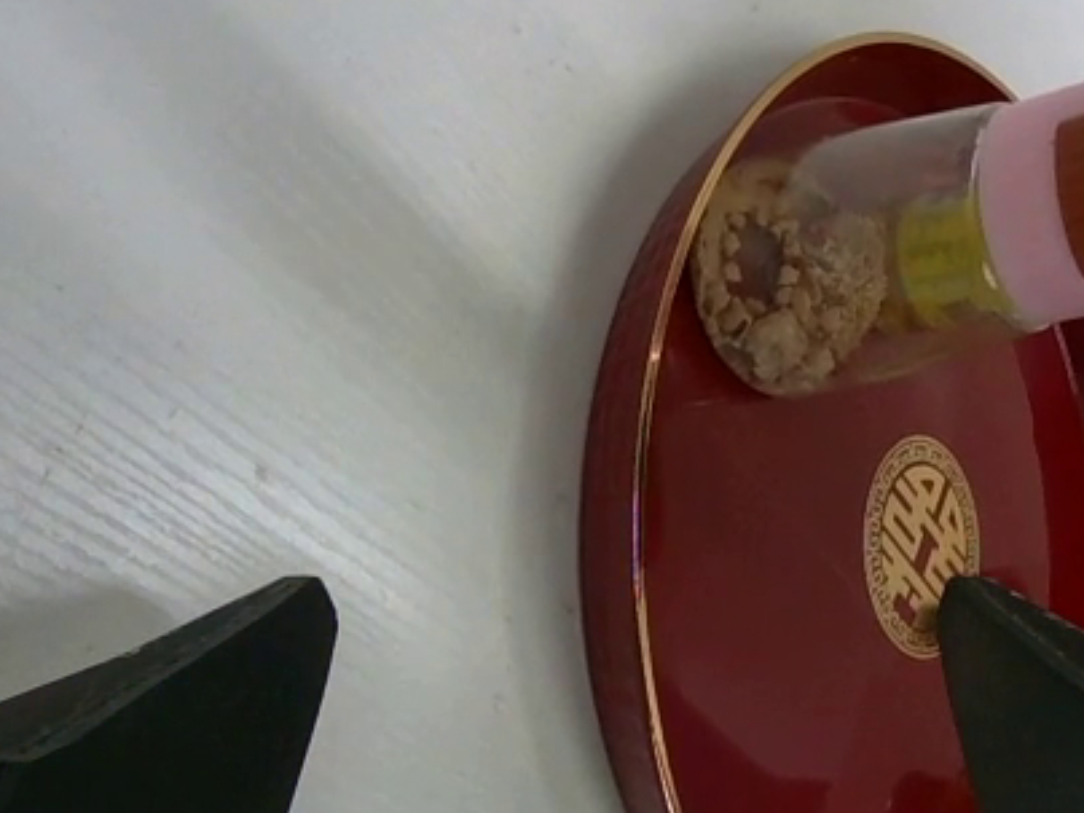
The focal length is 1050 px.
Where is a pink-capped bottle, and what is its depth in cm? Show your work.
Location: (854, 256)
Edges: (931, 117), (981, 334)
Span in pixels = sqrt((981 - 931)**2 + (334 - 117)**2) = 223 px
True span ~ 4.7 cm
Distance = focal length * true span / span in pixels = 1050 * 4.7 / 223 = 22.1 cm
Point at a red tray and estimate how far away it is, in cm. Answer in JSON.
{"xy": [766, 535], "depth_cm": 27.3}
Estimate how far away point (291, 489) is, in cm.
18.3
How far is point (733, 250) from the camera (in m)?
0.259
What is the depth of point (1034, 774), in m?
0.112
